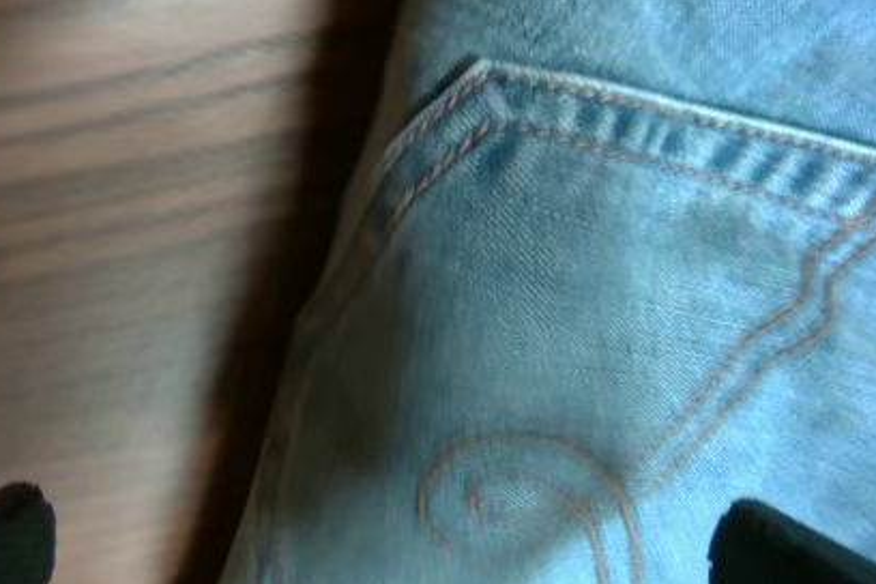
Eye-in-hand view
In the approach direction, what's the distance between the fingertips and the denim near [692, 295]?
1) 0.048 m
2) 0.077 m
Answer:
2
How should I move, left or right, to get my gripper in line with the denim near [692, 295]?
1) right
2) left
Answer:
1
